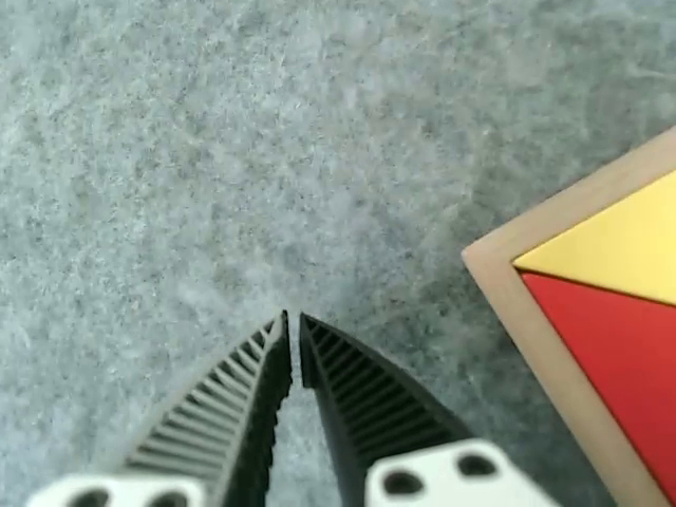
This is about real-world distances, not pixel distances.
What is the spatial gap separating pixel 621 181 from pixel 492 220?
1.61 inches

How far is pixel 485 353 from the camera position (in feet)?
0.488

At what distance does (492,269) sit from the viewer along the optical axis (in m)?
0.120

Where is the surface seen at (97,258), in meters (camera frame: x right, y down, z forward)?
(-0.084, 0.003, 0.175)

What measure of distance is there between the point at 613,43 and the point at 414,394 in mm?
126

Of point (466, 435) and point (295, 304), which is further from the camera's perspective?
point (295, 304)

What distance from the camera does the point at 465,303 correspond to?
0.151 m

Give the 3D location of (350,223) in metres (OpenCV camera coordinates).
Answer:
(0.007, -0.009, 0.159)

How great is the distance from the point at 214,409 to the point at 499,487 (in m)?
0.052

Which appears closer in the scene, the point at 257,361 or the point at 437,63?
the point at 257,361

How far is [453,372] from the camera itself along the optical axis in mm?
150

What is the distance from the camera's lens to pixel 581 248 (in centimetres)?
11.5

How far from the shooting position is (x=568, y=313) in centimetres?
11.4

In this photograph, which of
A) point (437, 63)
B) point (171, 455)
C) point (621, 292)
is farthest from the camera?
point (437, 63)

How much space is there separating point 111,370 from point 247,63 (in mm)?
119

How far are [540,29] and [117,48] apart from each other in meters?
0.146

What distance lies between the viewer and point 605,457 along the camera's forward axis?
0.115m

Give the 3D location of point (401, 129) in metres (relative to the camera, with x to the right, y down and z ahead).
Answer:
(0.024, -0.040, 0.157)

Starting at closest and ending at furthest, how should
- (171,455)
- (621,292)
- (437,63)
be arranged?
(171,455)
(621,292)
(437,63)

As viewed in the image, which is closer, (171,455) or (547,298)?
(171,455)

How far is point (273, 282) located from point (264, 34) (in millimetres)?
86

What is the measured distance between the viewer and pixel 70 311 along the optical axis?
0.176 m

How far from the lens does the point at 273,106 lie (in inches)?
6.53
